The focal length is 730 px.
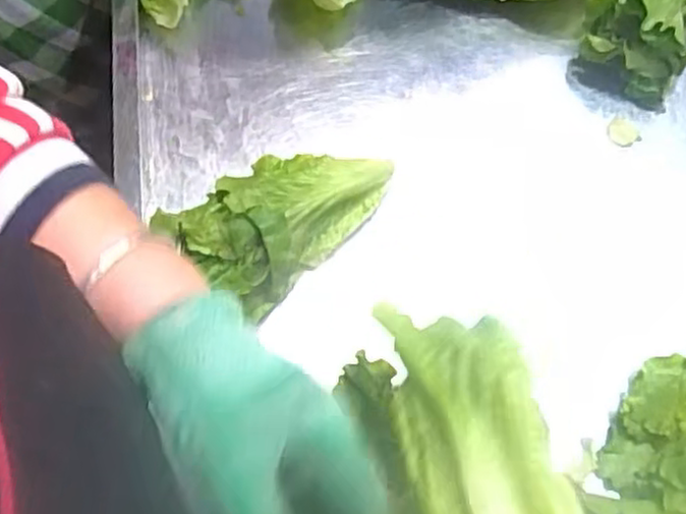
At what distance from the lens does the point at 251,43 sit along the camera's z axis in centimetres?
57.4

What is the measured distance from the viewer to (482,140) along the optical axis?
56.0 centimetres

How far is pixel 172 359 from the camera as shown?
0.979ft

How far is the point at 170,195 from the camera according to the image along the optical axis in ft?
1.72

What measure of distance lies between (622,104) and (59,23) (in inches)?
19.25

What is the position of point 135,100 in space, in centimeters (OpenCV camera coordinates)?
(-14.9, -11.6, 53.2)

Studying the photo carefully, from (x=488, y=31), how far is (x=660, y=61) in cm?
13.6

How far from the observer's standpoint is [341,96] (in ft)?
1.80

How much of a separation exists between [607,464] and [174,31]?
1.458 feet

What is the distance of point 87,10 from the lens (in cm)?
64.8

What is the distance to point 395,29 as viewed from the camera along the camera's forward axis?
0.57 m

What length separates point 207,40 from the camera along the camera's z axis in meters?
0.58

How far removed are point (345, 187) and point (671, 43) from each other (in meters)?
0.26

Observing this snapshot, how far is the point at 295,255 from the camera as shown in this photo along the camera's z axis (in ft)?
1.56

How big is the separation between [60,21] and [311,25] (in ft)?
0.78

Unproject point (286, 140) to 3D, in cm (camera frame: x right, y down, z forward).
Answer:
(-4.1, -8.8, 53.8)

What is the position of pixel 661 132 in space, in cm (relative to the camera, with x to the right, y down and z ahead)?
(24.8, -9.8, 54.6)
